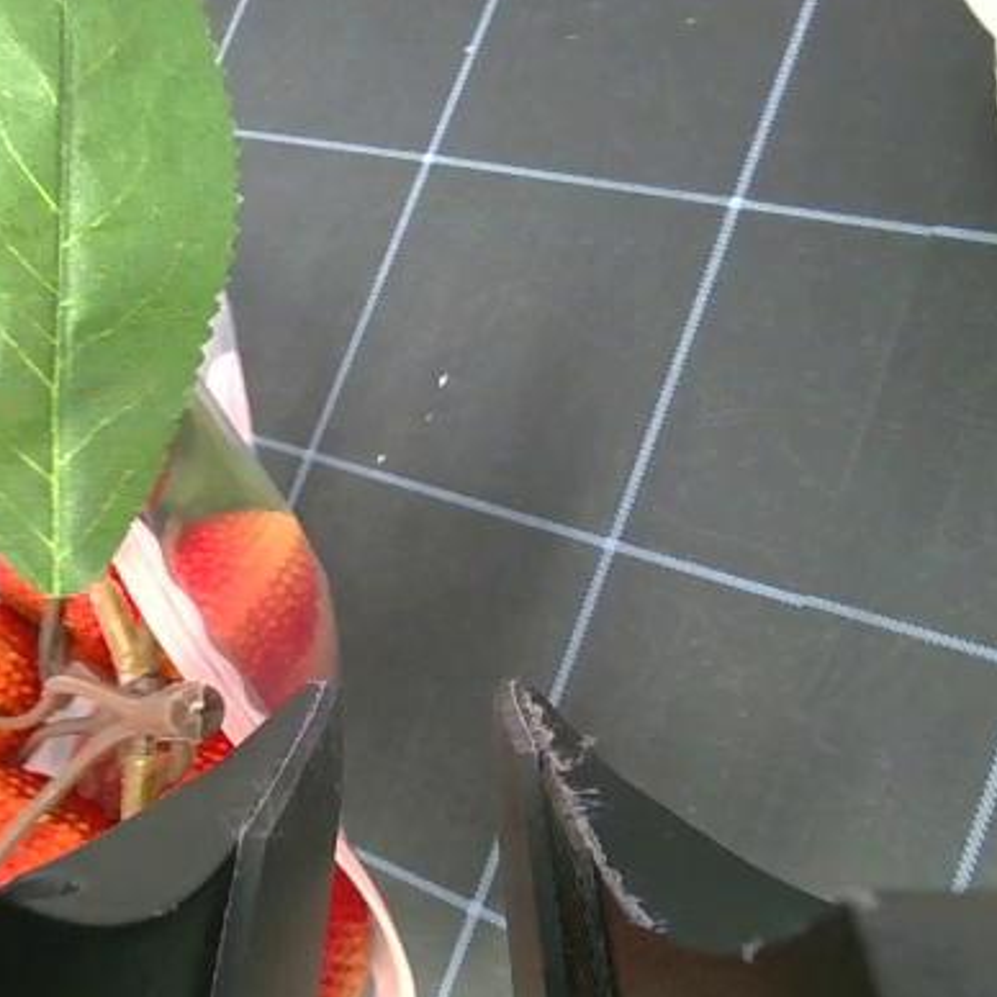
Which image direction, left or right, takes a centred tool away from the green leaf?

right

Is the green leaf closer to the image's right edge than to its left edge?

no

